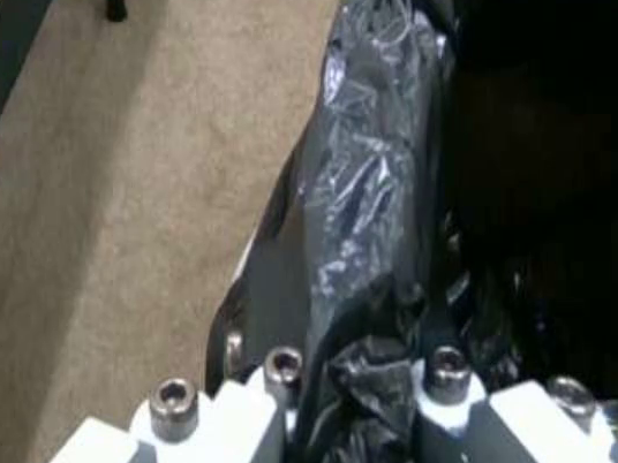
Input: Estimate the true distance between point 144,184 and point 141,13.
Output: My estimate is 20.2 centimeters.
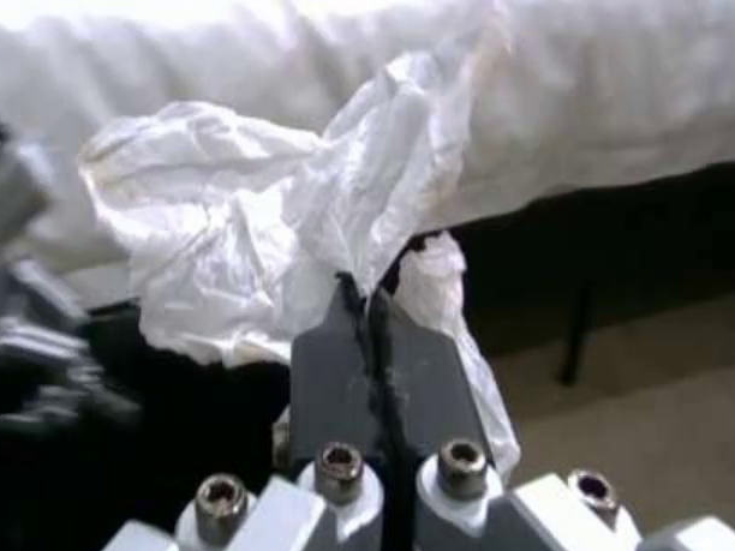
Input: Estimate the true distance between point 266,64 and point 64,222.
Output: My estimate is 22.5 centimeters.
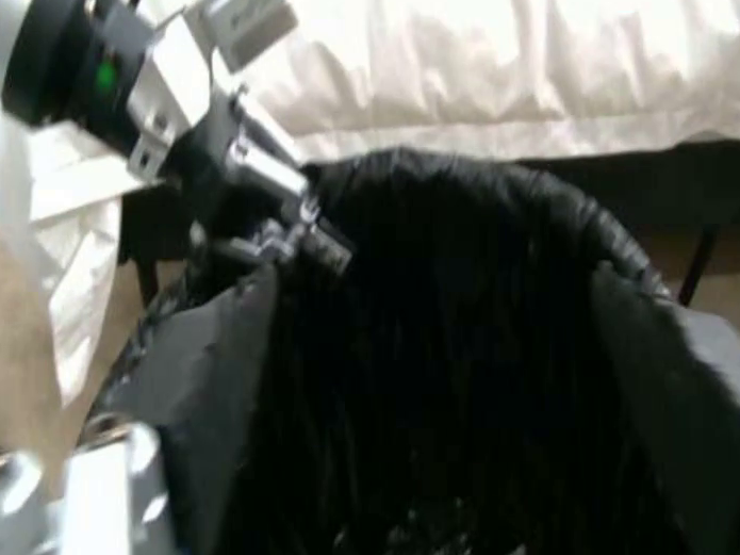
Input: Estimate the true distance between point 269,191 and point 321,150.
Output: My estimate is 33.0 centimeters.
